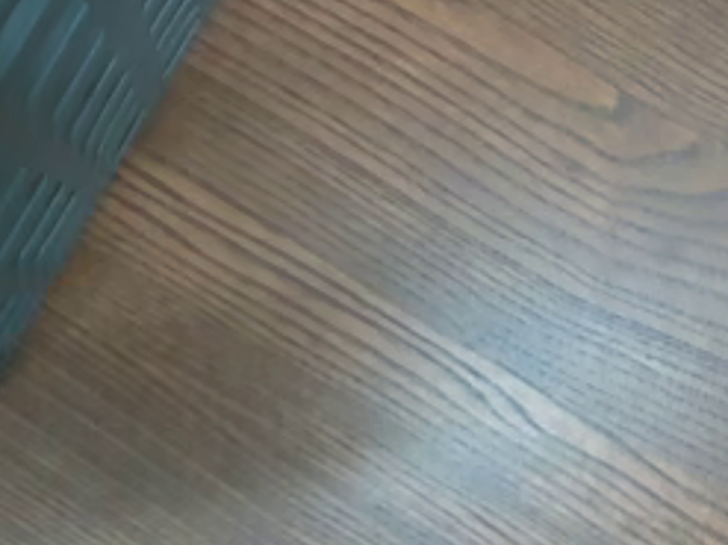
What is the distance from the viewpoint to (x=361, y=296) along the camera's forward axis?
0.384m

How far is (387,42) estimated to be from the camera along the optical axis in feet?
1.278

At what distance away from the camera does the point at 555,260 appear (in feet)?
1.275

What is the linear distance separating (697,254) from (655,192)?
31mm

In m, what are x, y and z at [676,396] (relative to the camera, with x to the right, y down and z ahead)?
(0.128, 0.051, 0.388)

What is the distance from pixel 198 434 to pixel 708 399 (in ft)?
0.681

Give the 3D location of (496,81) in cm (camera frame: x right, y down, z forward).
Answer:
(5.4, -7.8, 39.1)

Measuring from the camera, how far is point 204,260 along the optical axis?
0.382 m

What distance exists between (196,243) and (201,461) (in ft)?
0.283

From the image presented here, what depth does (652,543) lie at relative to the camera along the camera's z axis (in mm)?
385

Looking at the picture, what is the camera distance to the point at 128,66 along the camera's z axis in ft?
0.889

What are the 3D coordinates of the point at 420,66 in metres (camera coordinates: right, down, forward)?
(0.023, -0.083, 0.390)

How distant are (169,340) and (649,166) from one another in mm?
207

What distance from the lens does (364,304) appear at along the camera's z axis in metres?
0.384

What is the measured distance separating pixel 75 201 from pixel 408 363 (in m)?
0.146

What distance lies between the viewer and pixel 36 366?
0.377m

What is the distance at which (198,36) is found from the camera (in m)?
0.386

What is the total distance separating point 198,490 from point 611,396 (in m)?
0.170
